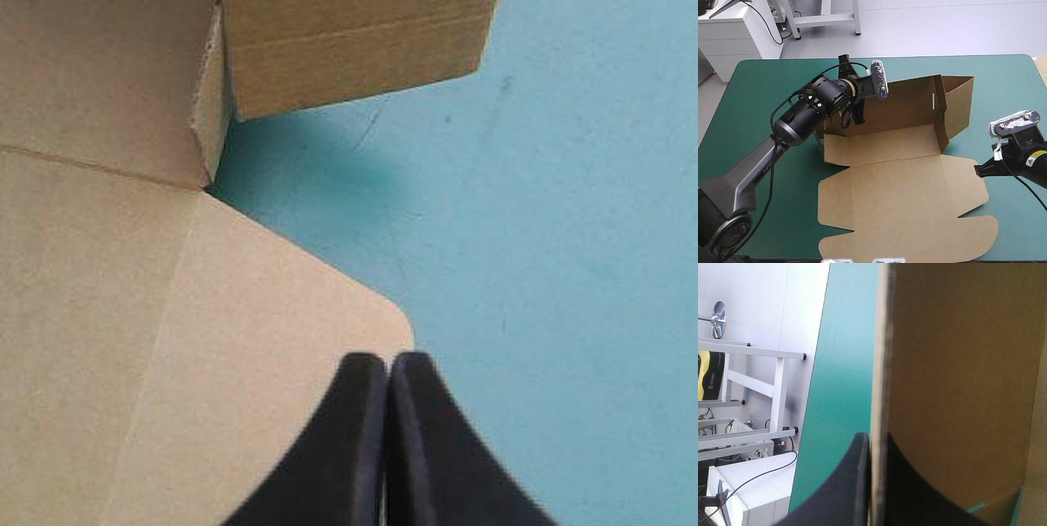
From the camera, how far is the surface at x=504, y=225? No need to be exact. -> 38 cm
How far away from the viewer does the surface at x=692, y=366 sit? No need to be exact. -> 37 cm
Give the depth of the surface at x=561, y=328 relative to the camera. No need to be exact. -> 36 cm
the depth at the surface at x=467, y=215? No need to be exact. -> 37 cm
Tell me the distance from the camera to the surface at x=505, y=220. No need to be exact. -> 38 cm
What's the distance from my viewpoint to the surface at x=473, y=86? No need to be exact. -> 40 cm
